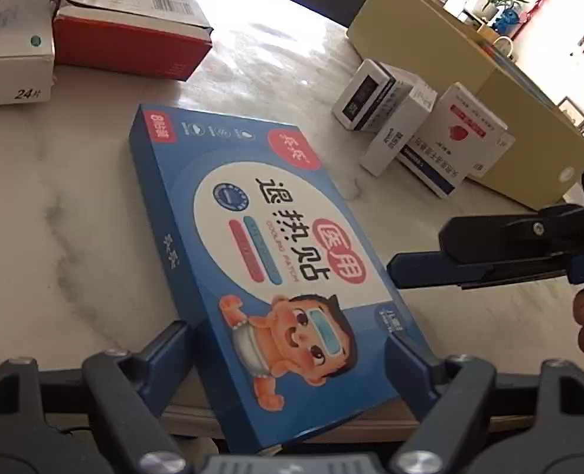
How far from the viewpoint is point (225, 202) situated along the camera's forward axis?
0.574 ft

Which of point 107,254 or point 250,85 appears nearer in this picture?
point 107,254

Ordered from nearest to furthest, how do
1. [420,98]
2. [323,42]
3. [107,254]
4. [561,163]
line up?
1. [107,254]
2. [420,98]
3. [561,163]
4. [323,42]

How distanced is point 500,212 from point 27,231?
1.381 feet

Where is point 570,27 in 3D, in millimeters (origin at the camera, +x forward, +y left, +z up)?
(2452, -2034, 1519)

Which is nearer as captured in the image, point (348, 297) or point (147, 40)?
point (348, 297)

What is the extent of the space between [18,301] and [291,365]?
98 millimetres

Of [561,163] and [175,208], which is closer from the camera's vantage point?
[175,208]

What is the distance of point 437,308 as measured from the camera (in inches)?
10.13

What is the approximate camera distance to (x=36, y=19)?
0.181m

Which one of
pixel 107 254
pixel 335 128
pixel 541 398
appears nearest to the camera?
pixel 541 398

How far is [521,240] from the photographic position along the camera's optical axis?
14.3 cm

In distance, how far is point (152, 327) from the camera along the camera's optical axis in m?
0.153

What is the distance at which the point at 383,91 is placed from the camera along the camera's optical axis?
1.089ft

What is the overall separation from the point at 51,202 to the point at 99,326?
5.9 centimetres

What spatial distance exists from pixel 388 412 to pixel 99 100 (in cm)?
21.6

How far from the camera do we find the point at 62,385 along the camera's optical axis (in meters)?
0.083

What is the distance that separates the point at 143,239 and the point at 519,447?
0.158 metres

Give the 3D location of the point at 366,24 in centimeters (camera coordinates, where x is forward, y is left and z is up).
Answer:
(52.1, -9.8, 27.8)

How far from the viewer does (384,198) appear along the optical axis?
0.310 metres

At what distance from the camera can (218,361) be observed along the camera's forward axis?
0.437 feet

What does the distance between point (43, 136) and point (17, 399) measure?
14.5cm

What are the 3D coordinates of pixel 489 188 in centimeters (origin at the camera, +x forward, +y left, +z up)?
(44.8, -21.8, 5.3)
